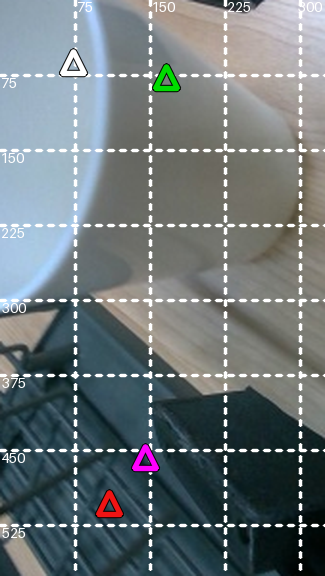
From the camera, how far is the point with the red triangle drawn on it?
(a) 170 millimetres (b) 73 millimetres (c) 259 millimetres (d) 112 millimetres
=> a
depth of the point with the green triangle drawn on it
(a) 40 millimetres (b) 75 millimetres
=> b
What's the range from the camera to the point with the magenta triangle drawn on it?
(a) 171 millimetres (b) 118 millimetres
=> a
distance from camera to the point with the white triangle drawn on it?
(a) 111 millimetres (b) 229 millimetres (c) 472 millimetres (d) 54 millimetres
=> a
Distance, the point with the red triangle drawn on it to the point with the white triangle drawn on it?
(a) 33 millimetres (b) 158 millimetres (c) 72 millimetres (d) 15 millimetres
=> b
